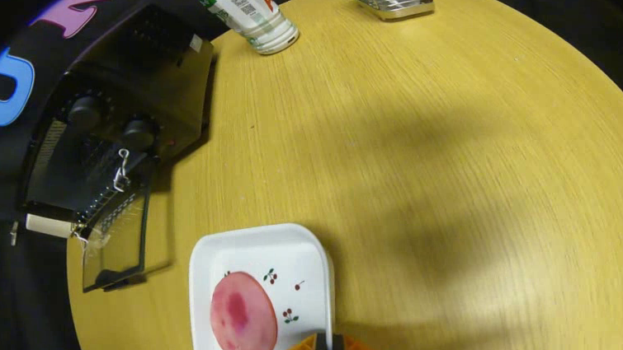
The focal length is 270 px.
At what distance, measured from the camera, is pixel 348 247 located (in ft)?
0.59

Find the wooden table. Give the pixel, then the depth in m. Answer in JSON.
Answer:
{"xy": [501, 195], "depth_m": 0.144}

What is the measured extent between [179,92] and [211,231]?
0.18 meters

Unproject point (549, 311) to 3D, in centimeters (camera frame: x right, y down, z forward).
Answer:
(15.0, 8.7, 9.6)

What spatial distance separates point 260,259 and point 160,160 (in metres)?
0.20

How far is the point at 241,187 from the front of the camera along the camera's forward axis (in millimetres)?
249

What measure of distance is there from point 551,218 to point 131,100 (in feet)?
1.13

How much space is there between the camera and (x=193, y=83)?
0.970 ft

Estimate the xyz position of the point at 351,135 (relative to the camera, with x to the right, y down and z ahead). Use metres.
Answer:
(0.031, -0.037, 0.214)

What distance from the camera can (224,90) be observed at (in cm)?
33.1

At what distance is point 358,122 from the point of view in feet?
0.71

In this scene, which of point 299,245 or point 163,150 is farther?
point 163,150

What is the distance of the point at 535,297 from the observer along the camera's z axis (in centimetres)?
10.6

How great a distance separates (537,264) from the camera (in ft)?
0.38

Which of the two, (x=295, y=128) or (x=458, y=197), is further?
(x=295, y=128)

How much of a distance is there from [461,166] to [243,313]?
0.659ft

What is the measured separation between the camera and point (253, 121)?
10.85 inches
